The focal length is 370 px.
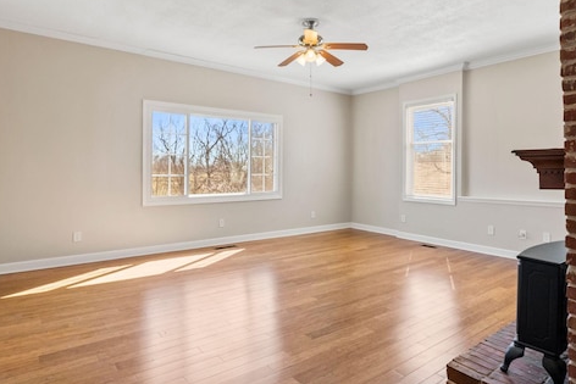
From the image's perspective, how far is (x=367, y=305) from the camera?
333 centimetres

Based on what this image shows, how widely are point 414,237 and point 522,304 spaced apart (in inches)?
169

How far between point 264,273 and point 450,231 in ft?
10.2

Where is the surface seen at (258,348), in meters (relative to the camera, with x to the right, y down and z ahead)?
(-0.20, 1.05, 2.58)

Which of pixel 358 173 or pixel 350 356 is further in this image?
pixel 358 173

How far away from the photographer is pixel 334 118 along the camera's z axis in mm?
7136

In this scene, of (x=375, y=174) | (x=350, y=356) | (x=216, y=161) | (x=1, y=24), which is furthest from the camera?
(x=375, y=174)

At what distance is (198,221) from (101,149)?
1.65m

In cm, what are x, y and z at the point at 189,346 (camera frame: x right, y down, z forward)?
(-66, 104, 261)

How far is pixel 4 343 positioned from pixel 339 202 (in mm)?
5580

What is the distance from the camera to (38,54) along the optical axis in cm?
435

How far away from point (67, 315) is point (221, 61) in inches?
150

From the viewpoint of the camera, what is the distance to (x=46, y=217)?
4524mm

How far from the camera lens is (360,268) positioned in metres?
4.52

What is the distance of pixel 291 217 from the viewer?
21.8ft

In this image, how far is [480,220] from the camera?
530 centimetres

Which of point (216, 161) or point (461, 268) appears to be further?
point (216, 161)

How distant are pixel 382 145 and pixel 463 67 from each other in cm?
194

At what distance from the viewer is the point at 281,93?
6378mm

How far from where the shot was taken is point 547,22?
3775mm

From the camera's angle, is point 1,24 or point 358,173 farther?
point 358,173

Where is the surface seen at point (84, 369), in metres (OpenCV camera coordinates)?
(-1.20, 1.05, 2.33)

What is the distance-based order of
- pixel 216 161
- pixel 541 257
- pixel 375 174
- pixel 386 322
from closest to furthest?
pixel 541 257, pixel 386 322, pixel 216 161, pixel 375 174
